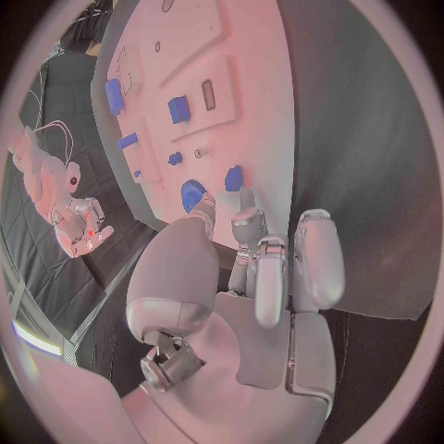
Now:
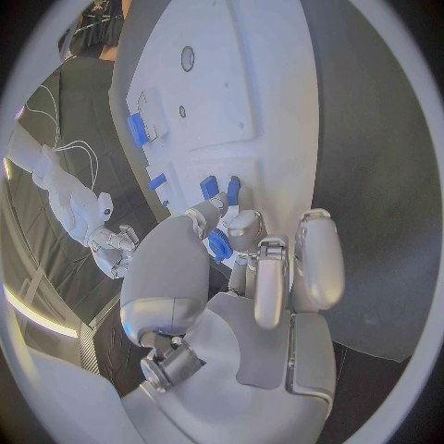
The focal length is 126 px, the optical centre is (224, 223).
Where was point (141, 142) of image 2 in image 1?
[116, 107]
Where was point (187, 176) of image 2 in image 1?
[158, 123]
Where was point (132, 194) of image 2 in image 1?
[110, 195]
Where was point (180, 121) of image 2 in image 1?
[155, 58]
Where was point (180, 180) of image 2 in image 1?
[152, 135]
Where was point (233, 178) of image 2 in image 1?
[204, 85]
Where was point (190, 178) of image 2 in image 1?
[161, 124]
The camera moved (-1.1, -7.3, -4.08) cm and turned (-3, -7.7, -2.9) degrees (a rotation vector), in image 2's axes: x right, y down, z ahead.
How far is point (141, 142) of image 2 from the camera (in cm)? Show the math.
Match in image 1: (116, 107)
Lens distortion: too large to triangulate
Depth by eye ≈ 22.0 cm
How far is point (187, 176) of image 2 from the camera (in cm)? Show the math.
Match in image 1: (158, 123)
Lens distortion: too large to triangulate
Depth by eye ≈ 20.4 cm
